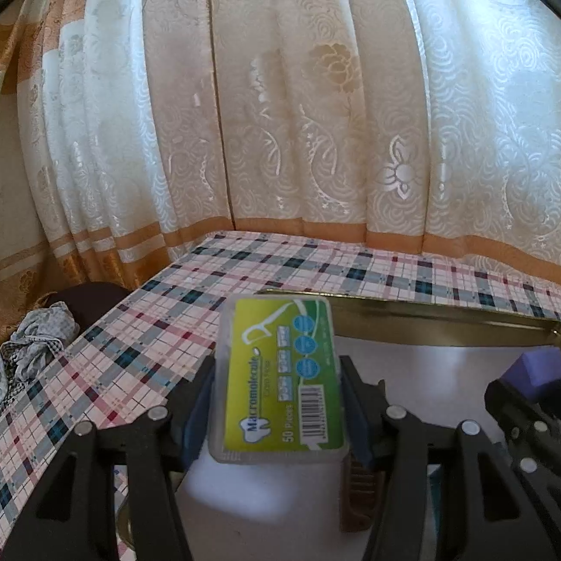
If only the right half of the picture were blacked out, would the gold metal tray at 398,322 be mostly blacked out too? Answer: yes
Pushing the cloth at 151,341 from its left side in the image, would it travel toward the middle or the edge of the photo? Answer: the middle
